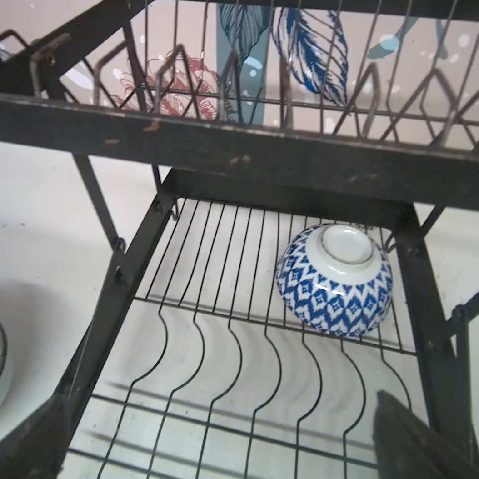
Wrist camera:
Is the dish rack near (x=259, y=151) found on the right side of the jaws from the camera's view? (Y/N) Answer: Y
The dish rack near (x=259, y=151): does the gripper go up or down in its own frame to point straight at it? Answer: Shift up.
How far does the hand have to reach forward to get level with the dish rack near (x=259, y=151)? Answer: Something like 37 millimeters.
